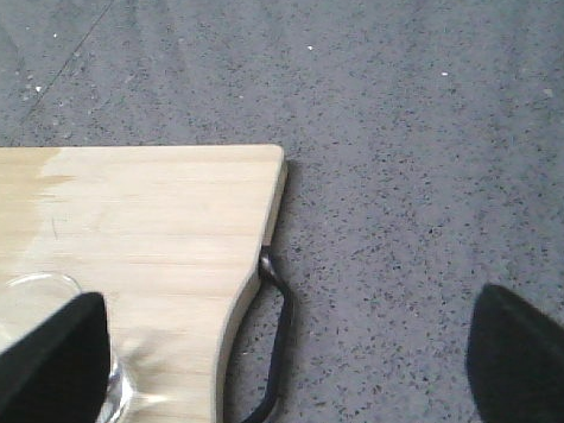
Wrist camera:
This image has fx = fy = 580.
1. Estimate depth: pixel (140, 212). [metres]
0.337 metres
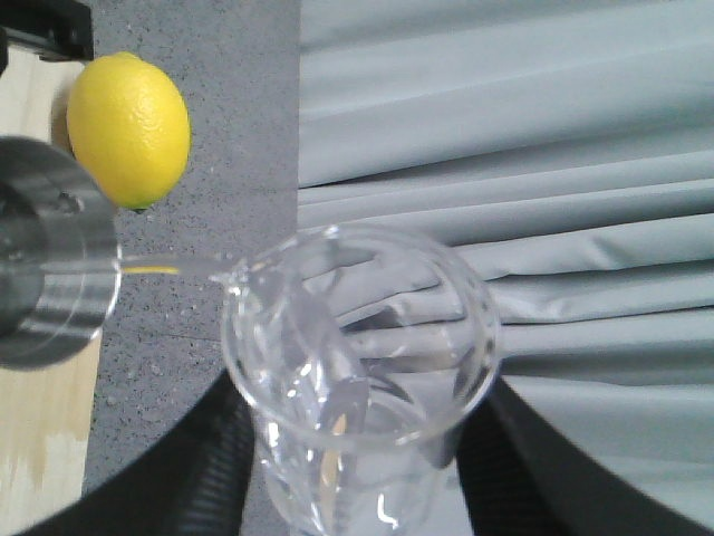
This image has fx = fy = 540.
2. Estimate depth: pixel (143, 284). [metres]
0.397 metres
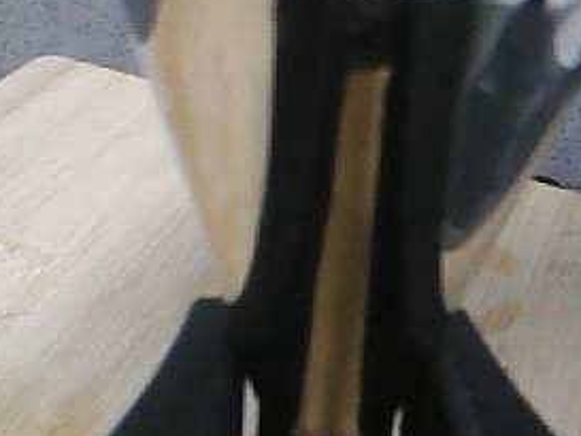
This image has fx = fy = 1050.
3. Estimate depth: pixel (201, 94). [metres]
0.084 metres
